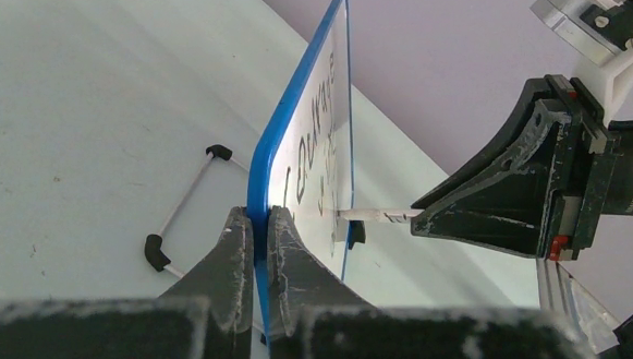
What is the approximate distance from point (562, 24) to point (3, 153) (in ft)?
1.100

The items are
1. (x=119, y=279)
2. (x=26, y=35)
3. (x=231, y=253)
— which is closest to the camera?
(x=231, y=253)

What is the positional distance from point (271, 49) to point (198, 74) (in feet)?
0.666

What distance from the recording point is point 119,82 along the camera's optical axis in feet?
1.323

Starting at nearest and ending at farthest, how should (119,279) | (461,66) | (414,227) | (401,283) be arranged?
(119,279) → (414,227) → (401,283) → (461,66)

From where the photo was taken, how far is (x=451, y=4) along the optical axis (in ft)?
2.434

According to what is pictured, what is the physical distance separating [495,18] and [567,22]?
20.67 inches

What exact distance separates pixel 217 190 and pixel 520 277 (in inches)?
19.61

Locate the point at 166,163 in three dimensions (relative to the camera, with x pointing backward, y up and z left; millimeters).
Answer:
(-375, 13, 124)

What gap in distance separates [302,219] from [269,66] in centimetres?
46.8

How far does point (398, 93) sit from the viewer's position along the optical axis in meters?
0.816

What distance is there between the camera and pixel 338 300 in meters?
0.079

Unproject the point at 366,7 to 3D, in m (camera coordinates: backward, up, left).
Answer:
(-0.787, 0.290, -0.083)

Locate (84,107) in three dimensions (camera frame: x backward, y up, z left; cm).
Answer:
(-35.4, 5.7, 18.5)

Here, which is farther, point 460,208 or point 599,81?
point 460,208

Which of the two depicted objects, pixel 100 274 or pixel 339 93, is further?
pixel 339 93

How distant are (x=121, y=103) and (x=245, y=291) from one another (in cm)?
35.1

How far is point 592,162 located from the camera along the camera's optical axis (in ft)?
0.874

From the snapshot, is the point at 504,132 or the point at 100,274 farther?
the point at 504,132

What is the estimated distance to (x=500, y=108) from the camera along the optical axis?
767 mm

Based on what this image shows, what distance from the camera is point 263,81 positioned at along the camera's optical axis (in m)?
0.594

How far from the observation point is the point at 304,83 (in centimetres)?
19.8

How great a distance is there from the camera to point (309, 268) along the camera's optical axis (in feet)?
0.311
